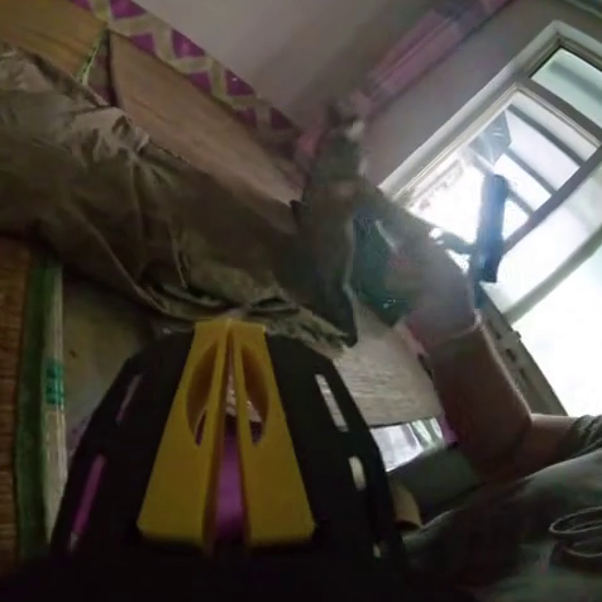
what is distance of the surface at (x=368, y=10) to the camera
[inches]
97.6 in

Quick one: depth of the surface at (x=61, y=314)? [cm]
32.0 cm

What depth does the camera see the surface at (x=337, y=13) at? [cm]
240.8 cm

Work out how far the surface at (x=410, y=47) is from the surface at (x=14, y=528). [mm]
3549 mm

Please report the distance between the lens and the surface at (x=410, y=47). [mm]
2584 mm

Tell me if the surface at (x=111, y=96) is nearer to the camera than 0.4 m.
no

